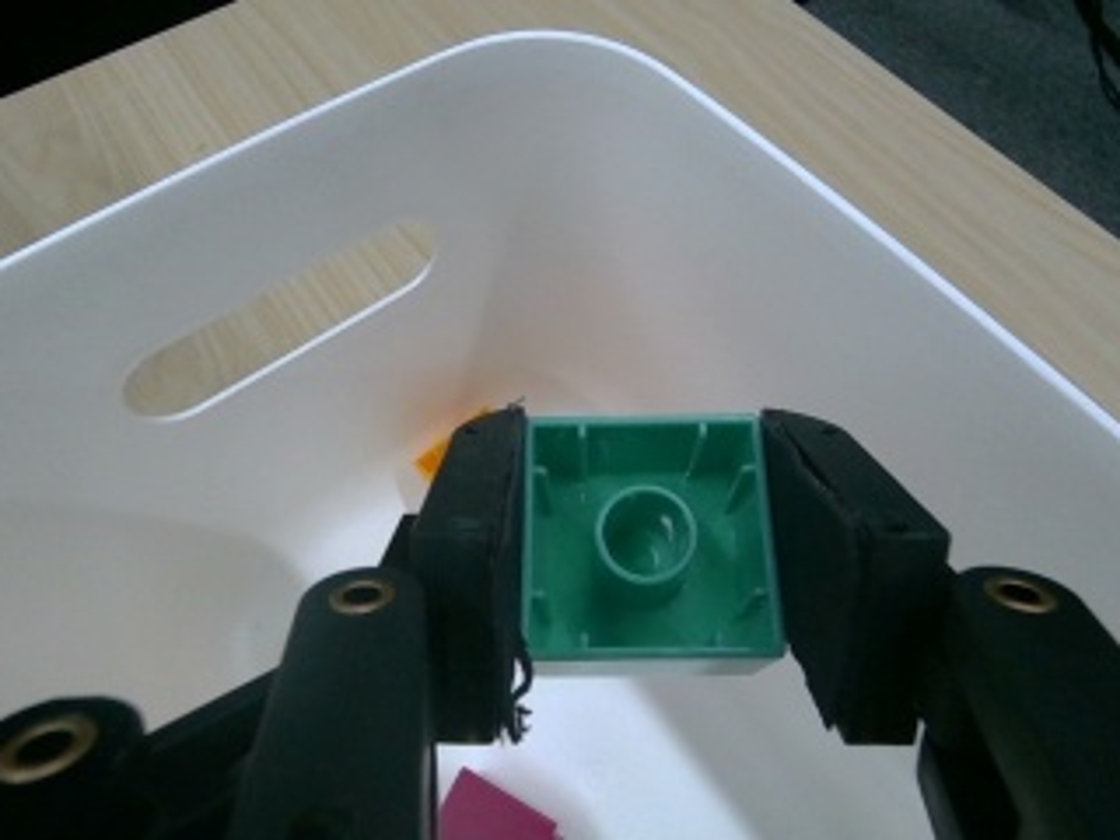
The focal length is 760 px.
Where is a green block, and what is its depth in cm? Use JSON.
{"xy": [645, 582], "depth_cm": 8.9}
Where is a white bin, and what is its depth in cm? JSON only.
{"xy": [85, 544], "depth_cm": 18.4}
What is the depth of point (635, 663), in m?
0.09
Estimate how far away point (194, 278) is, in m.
0.16
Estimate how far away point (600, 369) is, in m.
0.25
